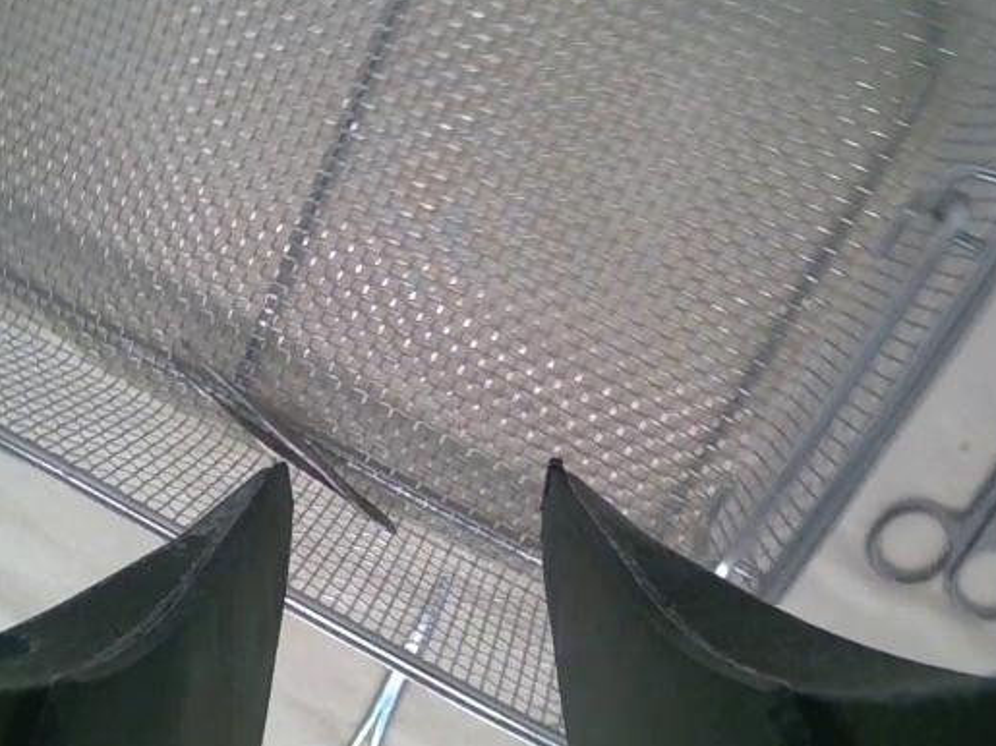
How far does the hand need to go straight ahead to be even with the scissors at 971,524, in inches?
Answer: 1.9 in
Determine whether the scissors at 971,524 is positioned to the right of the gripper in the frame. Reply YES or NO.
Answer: YES
